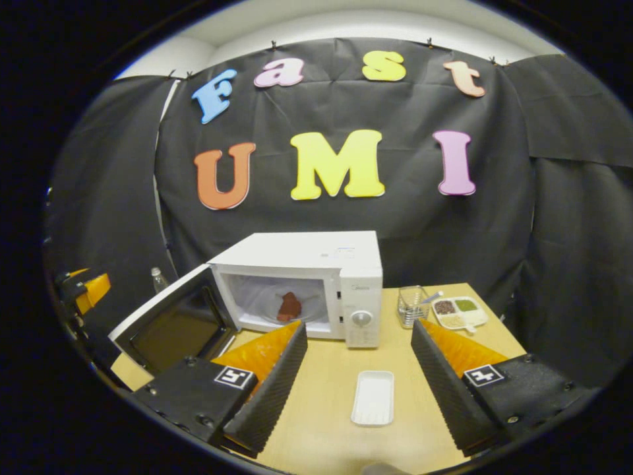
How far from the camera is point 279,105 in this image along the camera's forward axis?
72.4 cm

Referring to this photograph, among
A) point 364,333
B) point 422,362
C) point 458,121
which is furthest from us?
point 458,121

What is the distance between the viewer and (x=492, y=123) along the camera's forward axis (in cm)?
55.7

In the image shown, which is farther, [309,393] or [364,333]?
[364,333]

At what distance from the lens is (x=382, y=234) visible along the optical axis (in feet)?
2.660

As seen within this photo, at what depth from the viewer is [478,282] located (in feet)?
2.476

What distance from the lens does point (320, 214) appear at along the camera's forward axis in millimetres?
831

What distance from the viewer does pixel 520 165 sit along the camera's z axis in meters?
0.570

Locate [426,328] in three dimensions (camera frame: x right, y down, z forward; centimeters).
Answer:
(6.8, 6.6, 10.9)

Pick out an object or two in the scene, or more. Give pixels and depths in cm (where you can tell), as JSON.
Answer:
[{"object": "microwave", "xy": [322, 253], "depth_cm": 49.7}, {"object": "white rectangular tray", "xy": [374, 397], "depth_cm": 28.6}, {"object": "food", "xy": [289, 307], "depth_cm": 59.4}, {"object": "divided dish", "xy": [459, 313], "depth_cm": 49.1}, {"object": "wire cup", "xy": [413, 307]}]

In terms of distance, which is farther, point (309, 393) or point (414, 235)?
point (414, 235)

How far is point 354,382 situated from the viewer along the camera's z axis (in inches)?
13.52

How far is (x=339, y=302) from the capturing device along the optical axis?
433mm

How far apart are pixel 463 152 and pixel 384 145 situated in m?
0.342

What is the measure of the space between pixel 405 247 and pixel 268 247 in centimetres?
54.2

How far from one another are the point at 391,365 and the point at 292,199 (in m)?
0.723

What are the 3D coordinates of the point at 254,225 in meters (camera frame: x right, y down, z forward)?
(-0.266, -0.056, 0.881)

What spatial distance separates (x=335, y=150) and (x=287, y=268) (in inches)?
23.04
